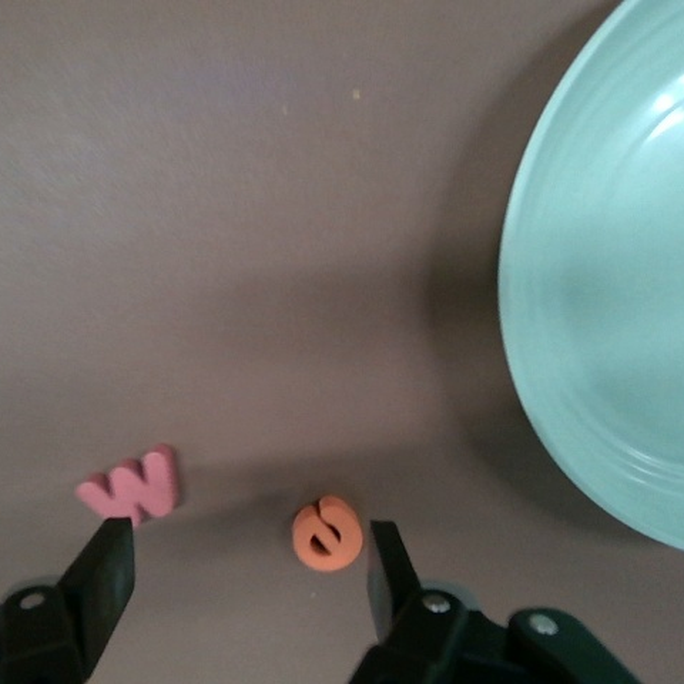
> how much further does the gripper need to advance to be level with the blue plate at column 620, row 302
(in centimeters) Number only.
2.7
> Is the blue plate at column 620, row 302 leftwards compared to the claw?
no
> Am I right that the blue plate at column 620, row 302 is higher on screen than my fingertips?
yes
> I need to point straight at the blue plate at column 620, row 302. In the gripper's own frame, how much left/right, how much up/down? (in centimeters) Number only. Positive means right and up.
[12.2, 7.1]
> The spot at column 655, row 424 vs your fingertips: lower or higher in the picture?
higher
